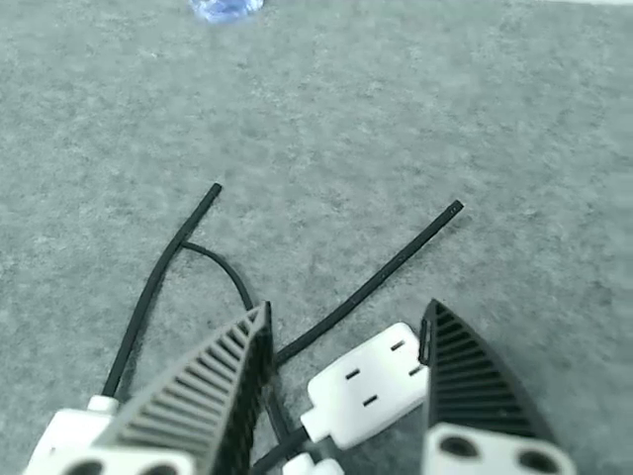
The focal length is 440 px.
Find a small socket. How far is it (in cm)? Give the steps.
Pixel: (372, 387)
Endpoints: (343, 355), (387, 425)
Size in the image = sqrt((387 - 343)^2 + (425 - 355)^2) = 83 px
Physical size ≈ 3.1 cm
Depth = focal length * physical size / size in the image = 440 * 3.1 / 83 = 16.4 cm
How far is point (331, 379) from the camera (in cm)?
17.7
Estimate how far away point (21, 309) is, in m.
0.229
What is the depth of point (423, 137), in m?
0.276
